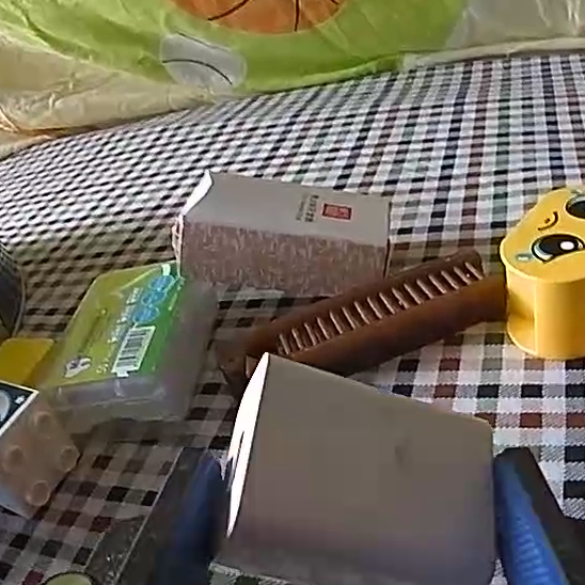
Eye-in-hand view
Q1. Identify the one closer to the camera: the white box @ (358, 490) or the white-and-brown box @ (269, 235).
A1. the white box

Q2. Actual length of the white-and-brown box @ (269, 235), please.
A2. 8 centimeters

